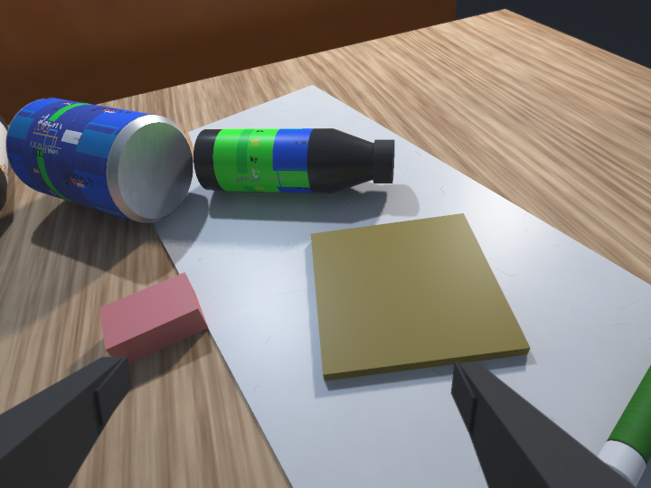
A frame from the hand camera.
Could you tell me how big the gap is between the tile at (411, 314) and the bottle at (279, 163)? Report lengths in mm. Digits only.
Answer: 32
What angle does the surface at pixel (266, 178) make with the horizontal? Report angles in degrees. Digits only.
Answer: 89
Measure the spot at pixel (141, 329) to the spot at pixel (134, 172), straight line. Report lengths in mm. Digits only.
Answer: 107
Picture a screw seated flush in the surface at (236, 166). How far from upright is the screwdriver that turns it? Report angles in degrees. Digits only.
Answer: 67
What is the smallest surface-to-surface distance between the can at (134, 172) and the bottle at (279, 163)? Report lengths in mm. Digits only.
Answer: 9
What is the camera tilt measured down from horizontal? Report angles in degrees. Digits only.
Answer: 44
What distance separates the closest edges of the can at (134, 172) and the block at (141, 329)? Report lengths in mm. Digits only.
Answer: 65
